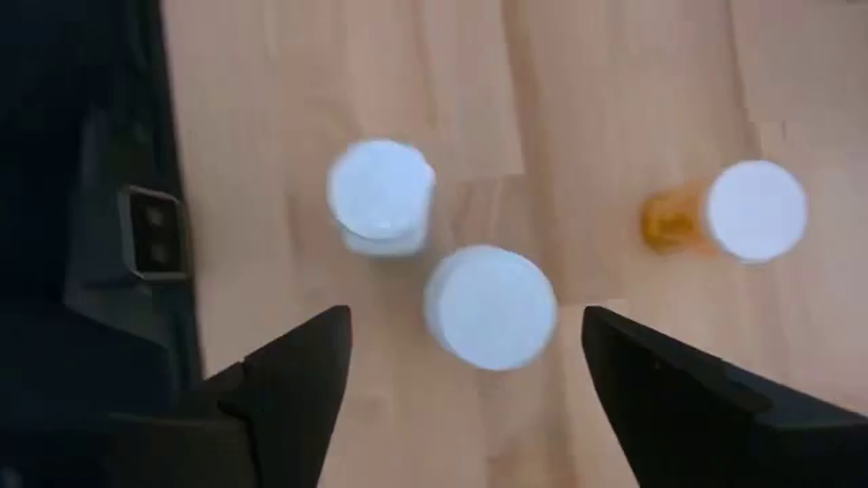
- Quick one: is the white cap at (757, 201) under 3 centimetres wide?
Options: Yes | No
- No
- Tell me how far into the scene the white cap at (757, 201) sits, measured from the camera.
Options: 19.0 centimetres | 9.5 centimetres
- 19.0 centimetres
